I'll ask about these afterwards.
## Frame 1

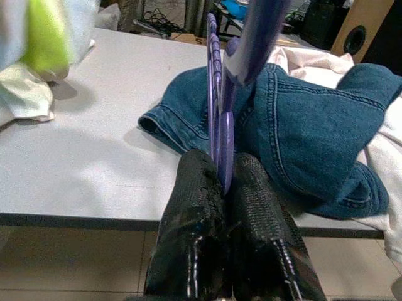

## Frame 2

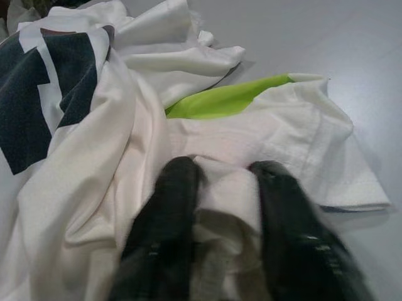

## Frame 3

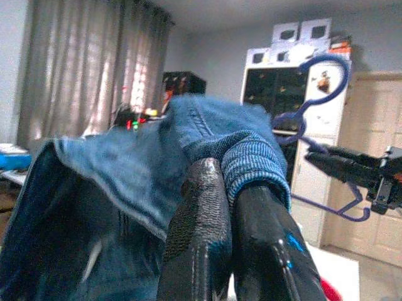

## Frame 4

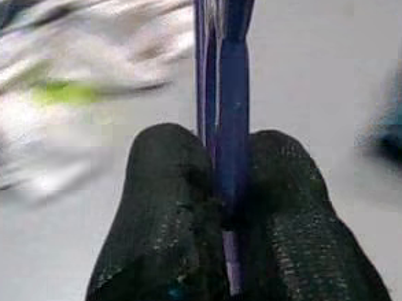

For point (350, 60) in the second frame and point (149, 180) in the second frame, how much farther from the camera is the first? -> Approx. 3.1 in.
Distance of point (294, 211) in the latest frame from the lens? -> Approx. 2.8 in.
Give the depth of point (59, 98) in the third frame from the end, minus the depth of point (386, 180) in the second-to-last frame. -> -5.2 in.
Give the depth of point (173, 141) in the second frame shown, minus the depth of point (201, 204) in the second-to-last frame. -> 2.4 in.
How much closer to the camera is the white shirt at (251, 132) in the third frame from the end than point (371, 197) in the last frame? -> 7.3 in.
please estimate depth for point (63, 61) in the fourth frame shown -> Approx. 17.1 in.
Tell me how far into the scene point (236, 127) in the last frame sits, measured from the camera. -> Approx. 3.2 in.
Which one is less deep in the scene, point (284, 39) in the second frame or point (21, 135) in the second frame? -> Point (21, 135) in the second frame.
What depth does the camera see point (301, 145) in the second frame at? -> Approx. 4.3 in.
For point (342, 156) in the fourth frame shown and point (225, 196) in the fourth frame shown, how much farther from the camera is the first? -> Approx. 9.9 in.
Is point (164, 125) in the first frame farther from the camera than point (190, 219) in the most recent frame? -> Yes.
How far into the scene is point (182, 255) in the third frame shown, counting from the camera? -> Approx. 2.2 in.
